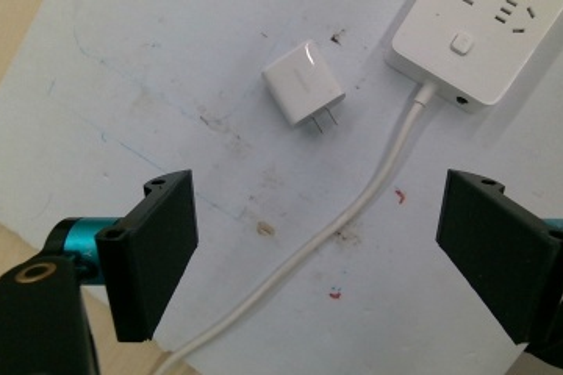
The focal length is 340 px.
1. Quick check: width of the charger at [304, 94]?
0.044 m
2. How far is the charger at [304, 94] from me, looking through this camera?
0.249 m
